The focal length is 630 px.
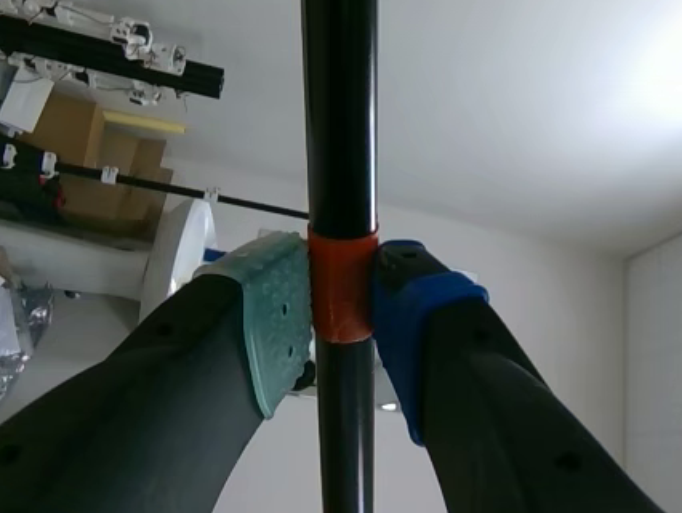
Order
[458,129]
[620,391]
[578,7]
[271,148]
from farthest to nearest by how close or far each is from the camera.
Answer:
[620,391], [271,148], [458,129], [578,7]

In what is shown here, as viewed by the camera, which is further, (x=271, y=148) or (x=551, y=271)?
(x=551, y=271)

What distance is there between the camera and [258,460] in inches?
93.02

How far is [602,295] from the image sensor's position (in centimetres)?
273.6

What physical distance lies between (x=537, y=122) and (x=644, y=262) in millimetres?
1160

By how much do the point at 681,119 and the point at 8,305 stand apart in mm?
2017

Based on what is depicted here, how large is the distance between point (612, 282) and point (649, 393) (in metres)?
0.536

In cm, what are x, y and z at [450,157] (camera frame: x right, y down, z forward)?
(38.6, -34.5, 216.9)

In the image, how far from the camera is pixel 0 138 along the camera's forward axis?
5.380 ft

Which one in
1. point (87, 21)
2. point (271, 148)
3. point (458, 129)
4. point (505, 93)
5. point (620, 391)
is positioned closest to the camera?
point (87, 21)

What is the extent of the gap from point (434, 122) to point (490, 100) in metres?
0.224

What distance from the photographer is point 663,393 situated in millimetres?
2368

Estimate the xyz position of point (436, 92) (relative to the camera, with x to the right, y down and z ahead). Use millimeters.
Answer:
(281, -483, 1820)

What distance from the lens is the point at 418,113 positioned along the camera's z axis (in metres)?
1.941

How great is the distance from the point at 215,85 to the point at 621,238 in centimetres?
180.9

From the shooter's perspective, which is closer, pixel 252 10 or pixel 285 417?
pixel 252 10

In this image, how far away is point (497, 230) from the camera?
2709mm

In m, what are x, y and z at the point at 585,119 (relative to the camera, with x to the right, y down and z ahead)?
(0.732, -0.411, 1.812)

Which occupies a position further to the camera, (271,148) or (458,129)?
(271,148)

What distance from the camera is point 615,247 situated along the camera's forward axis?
267.1cm

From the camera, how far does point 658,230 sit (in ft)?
7.995

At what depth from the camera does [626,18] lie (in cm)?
139.7

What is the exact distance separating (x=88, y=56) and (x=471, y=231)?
1650 mm
